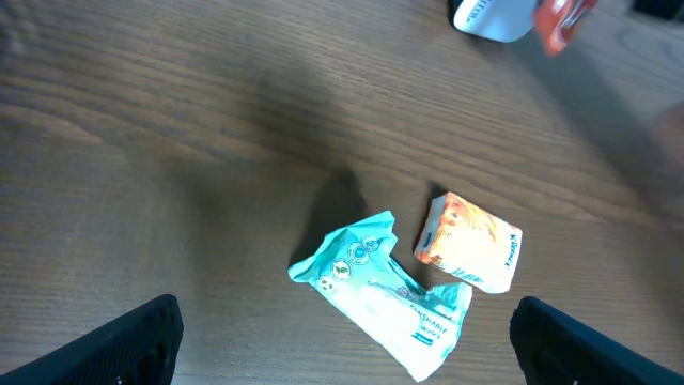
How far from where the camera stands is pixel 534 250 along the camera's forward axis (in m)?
0.311

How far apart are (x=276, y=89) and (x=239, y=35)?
5.3 centimetres

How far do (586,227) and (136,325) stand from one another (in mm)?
385

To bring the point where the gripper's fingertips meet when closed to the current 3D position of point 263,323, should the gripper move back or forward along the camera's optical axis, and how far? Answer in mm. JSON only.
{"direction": "forward", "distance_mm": 130}

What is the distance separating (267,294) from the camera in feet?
0.760

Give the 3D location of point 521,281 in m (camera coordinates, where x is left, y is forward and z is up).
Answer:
(-0.151, 0.297, -0.076)

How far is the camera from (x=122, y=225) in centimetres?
21.6

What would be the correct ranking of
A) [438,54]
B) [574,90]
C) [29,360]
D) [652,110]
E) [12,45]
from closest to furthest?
[29,360] → [12,45] → [438,54] → [574,90] → [652,110]

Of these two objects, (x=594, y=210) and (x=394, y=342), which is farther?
(x=594, y=210)

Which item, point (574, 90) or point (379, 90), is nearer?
point (379, 90)

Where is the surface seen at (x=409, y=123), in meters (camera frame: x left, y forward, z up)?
(-0.057, 0.306, 0.061)

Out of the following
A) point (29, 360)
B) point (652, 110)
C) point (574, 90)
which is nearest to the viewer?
point (29, 360)

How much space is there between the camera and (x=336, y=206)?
26.3 centimetres

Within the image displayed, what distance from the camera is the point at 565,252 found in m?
0.321

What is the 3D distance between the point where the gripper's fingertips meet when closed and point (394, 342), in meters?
0.143

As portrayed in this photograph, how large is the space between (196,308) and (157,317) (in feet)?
0.463

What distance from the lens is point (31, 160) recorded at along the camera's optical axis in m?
0.210

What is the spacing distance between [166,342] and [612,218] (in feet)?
1.361

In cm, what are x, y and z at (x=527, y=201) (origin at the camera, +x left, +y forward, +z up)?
(-17.0, 32.3, -0.8)

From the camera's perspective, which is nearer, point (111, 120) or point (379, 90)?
point (111, 120)

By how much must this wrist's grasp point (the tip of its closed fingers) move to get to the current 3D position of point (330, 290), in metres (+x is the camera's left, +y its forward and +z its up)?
(0.008, 0.120, -0.026)

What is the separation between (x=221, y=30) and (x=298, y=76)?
0.069 meters

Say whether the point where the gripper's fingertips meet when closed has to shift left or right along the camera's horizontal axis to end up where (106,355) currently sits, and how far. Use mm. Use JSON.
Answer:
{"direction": "left", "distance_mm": 47}

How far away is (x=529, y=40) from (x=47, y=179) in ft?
1.510

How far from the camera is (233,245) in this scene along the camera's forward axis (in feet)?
0.764

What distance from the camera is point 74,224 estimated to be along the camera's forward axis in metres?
0.208

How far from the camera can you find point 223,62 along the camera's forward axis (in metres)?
0.267
